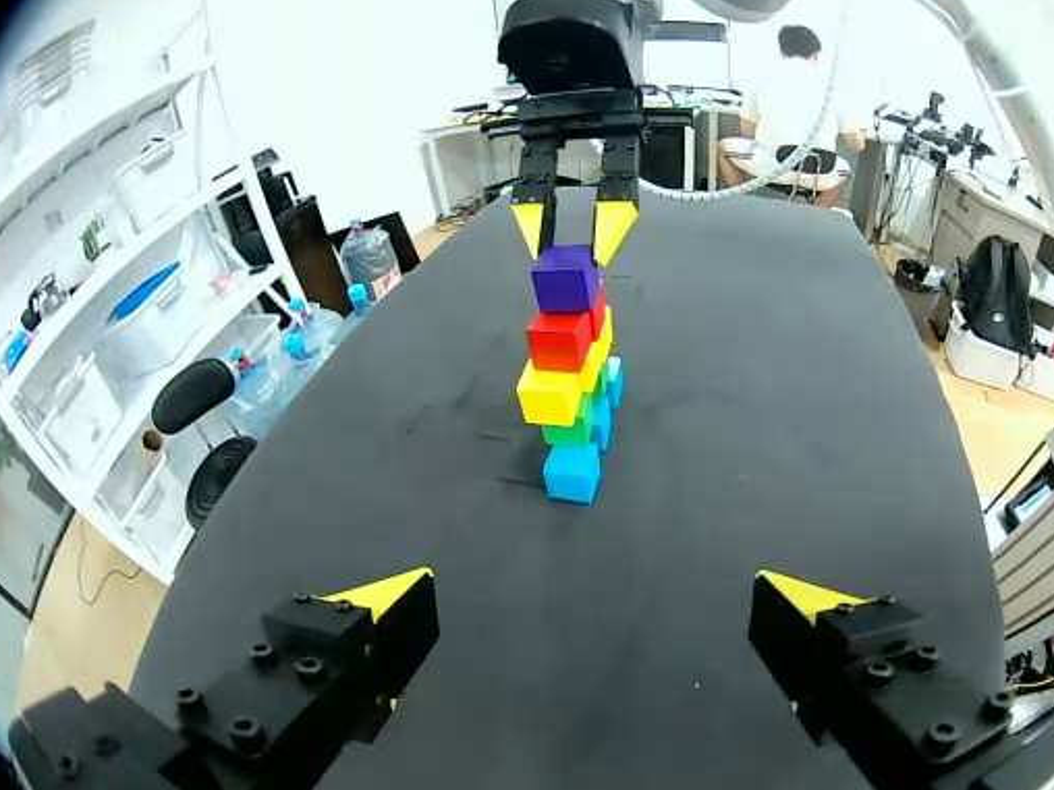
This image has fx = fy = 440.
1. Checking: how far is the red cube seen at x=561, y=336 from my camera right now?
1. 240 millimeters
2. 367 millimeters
1
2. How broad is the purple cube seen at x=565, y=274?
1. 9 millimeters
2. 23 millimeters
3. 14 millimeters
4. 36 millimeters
4
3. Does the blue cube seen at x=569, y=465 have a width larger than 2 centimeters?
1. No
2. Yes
2
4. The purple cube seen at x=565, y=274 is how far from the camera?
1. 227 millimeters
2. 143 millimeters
1
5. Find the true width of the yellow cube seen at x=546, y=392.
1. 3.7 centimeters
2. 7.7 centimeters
1
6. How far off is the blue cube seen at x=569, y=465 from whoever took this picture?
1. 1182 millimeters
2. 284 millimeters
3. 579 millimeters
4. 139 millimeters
2
